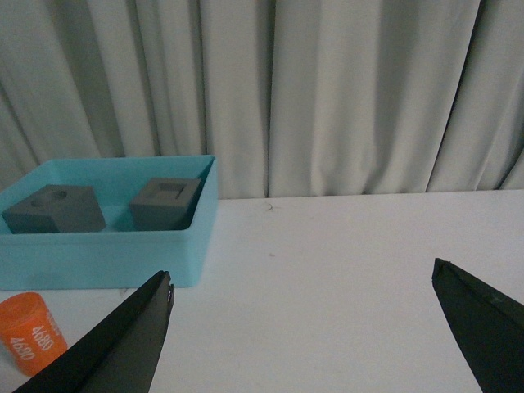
The distance from the fingertips to the orange cylinder is 34.4 centimetres.
